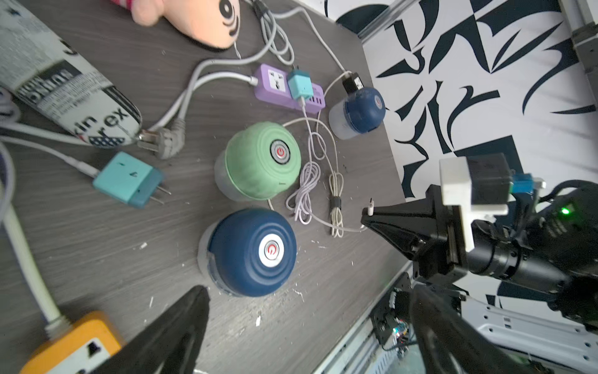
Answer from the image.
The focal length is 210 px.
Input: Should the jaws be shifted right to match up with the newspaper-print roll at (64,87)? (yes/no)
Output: No
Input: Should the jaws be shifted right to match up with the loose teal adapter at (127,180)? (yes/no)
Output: No
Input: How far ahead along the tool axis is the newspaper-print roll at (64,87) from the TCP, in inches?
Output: Around 5.4 inches
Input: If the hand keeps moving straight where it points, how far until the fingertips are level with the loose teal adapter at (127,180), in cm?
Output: Around 12.7 centimetres
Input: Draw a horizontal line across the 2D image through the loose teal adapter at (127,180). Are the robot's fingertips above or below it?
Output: Below
